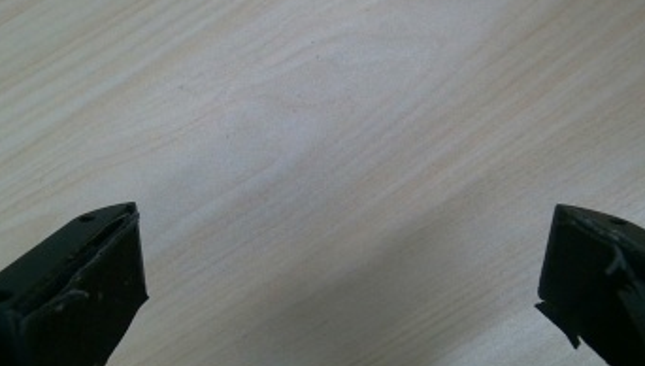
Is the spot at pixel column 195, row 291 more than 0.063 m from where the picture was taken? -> yes
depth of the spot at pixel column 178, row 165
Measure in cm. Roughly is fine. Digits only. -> 15
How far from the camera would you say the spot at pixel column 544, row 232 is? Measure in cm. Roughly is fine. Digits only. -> 13
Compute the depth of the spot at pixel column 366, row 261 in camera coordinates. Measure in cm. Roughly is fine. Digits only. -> 14
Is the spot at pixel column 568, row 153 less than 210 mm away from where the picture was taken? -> yes
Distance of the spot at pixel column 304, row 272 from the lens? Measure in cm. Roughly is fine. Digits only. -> 14
